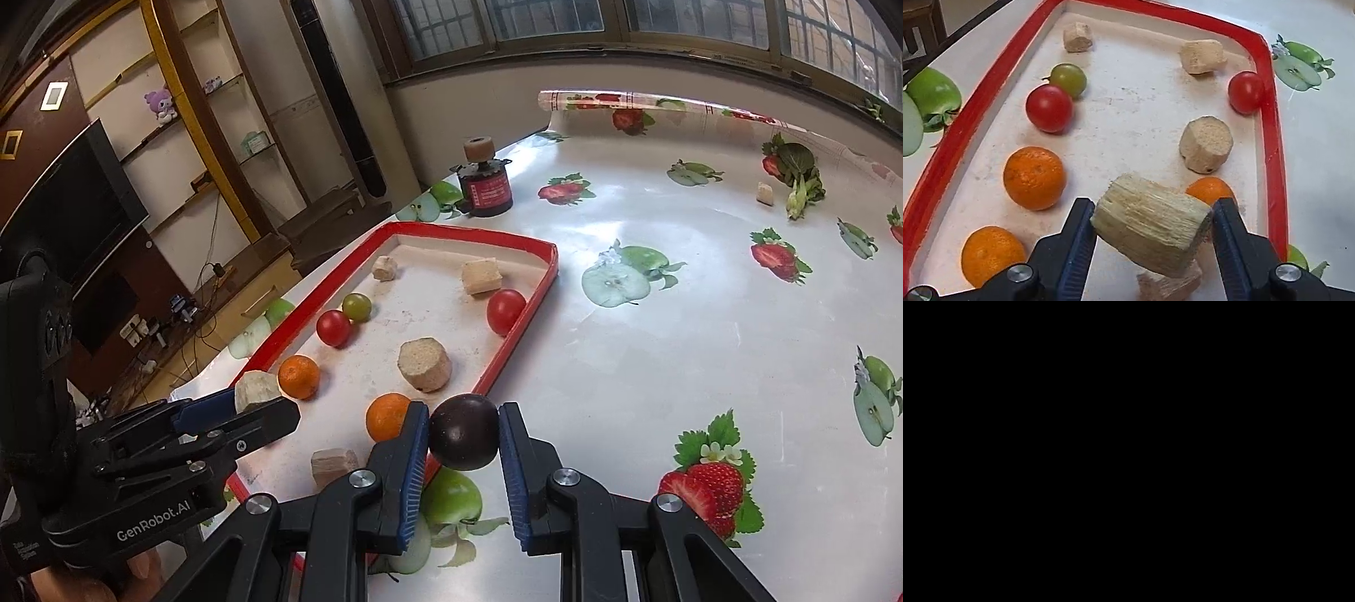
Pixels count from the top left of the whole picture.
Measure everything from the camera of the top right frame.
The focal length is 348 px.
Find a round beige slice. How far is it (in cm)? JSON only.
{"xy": [1205, 145], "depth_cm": 21.4}
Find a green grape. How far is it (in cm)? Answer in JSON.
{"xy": [1067, 78], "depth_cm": 24.1}
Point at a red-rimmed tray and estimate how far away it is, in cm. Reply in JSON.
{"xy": [1269, 108], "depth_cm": 25.9}
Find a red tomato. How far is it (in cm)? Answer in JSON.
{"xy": [1050, 108], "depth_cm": 21.7}
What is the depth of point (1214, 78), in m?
0.301
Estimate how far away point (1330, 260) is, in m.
0.204
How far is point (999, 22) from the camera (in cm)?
27.6
